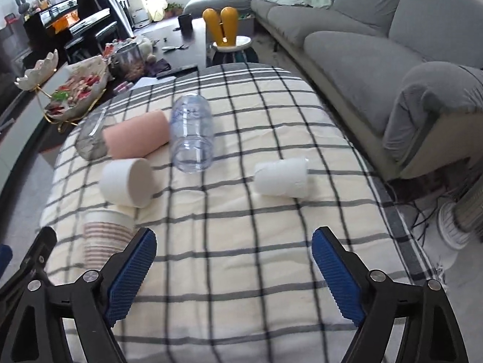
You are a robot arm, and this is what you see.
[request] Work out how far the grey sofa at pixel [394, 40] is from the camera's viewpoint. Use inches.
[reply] 34.9 inches
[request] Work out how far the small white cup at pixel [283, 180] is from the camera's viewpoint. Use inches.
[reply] 10.0 inches
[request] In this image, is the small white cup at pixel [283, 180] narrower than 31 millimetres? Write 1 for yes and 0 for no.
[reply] 0
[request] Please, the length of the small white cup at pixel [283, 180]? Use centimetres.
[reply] 6.6 centimetres
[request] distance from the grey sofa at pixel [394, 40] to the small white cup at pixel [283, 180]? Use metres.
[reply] 1.330 metres
